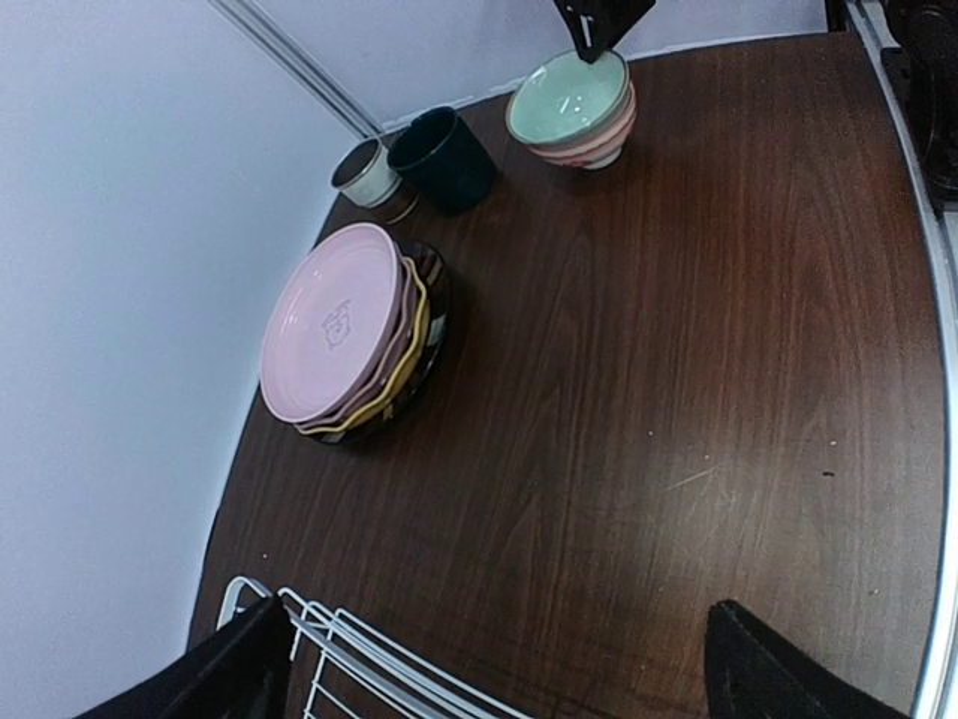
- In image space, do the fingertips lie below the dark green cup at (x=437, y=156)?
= yes
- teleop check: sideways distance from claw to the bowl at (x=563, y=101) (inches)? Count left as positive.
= -2.4
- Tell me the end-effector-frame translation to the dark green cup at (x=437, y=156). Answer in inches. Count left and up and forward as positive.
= [2.2, 3.6, 16.9]
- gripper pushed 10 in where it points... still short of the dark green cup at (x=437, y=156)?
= yes
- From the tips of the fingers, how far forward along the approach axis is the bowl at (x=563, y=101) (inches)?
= 16.4
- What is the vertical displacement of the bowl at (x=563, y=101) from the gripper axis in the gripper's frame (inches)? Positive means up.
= 5.7
